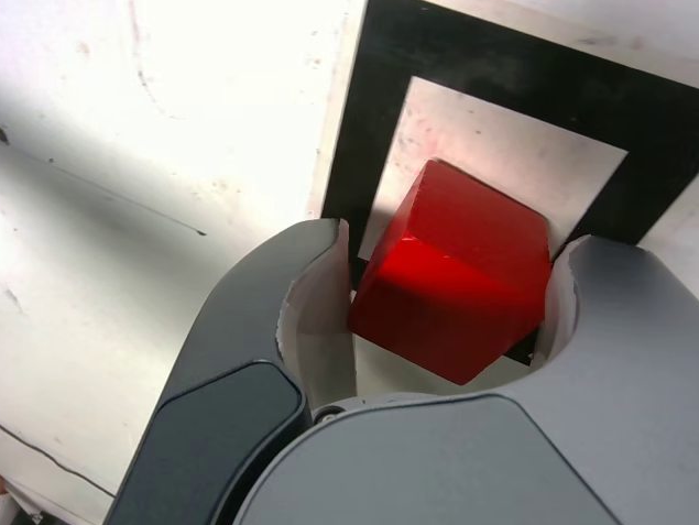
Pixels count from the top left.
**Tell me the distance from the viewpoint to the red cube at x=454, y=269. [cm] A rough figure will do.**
Approximately 10 centimetres.

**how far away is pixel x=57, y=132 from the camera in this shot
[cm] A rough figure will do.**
Approximately 19 centimetres.

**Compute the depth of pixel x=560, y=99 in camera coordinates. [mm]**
Approximately 113 millimetres.

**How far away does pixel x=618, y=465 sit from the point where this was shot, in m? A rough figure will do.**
Approximately 0.05 metres.

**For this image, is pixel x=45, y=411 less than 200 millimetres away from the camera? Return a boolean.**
False

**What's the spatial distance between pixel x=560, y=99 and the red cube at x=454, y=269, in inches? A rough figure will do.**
Approximately 2 inches.

